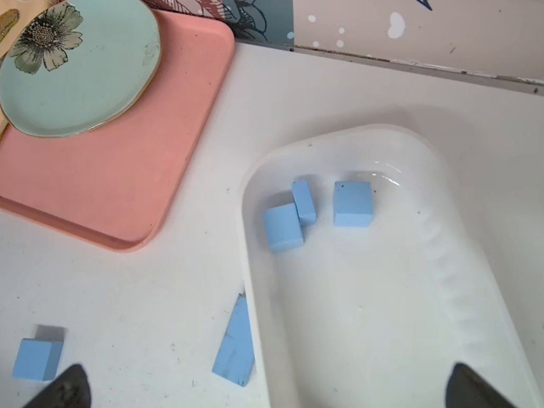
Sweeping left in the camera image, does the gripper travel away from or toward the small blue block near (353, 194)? away from
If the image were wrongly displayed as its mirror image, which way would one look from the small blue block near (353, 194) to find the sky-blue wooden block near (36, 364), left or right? right
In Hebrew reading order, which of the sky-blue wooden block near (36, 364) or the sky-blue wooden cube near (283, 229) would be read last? the sky-blue wooden block
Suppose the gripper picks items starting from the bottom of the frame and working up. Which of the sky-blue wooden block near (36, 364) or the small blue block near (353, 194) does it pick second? the small blue block
